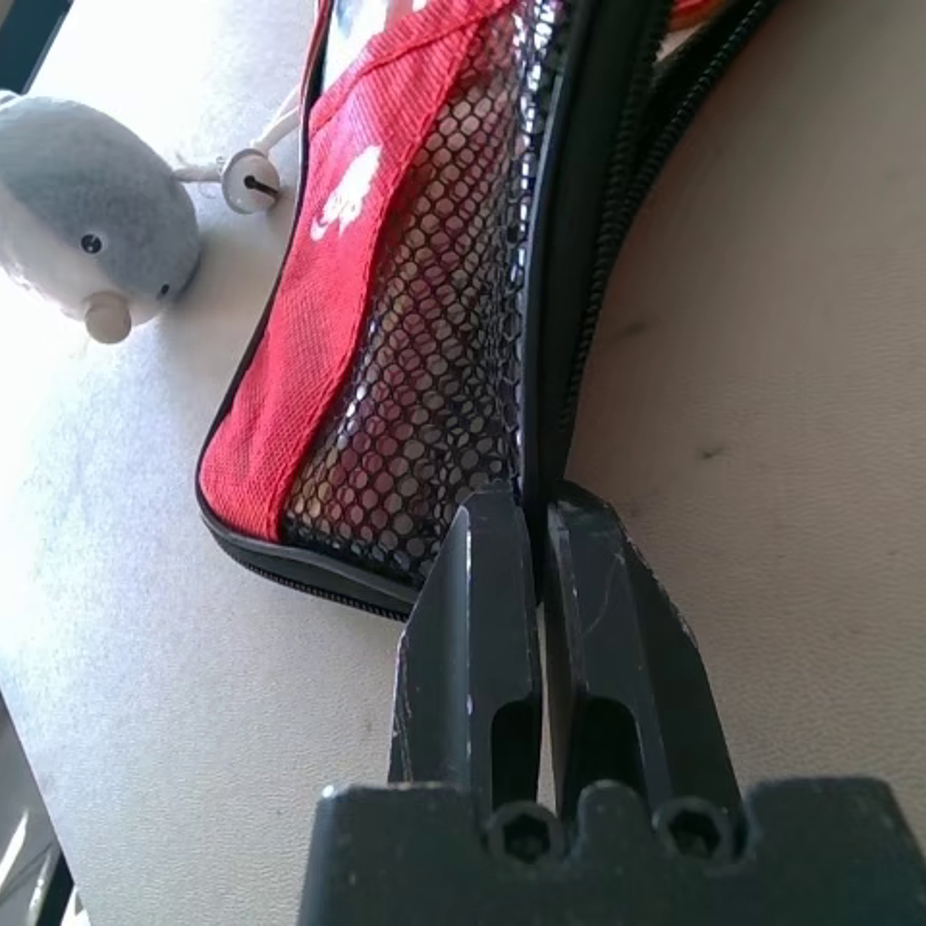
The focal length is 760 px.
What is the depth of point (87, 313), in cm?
26.5
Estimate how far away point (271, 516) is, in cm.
14.9
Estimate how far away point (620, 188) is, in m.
0.12
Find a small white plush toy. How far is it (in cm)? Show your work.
Location: (70, 207)
Opposite edges: (21, 281), (133, 134)
Size in the image = √((133 − 21)² + (281 − 134)²) = 185 px
Actual size ≈ 6.3 cm
Distance = focal length × actual size / size in the image = 760 × 6.3 / 185 = 25.9 cm
